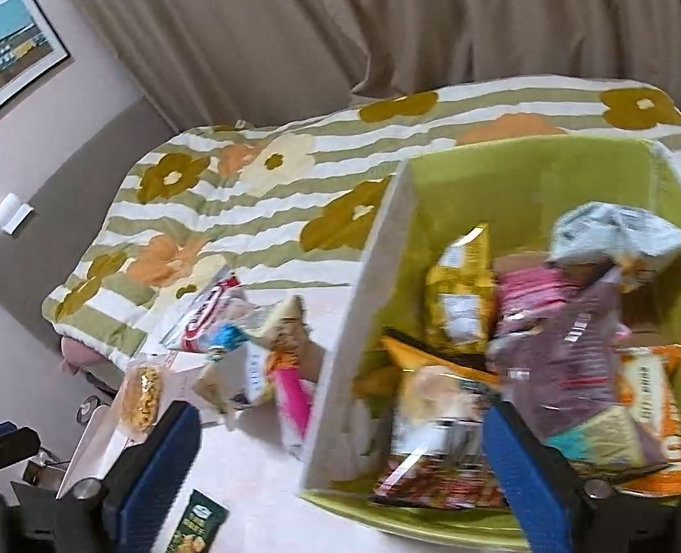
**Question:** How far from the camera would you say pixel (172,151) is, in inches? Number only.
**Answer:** 57.1

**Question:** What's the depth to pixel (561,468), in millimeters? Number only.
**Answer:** 74

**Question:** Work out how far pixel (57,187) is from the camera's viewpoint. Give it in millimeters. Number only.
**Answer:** 1192

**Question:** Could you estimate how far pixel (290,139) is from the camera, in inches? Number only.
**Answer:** 49.3

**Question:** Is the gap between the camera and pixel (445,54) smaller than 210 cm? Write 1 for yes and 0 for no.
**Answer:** 1

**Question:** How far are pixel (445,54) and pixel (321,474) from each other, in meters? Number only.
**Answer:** 1.395

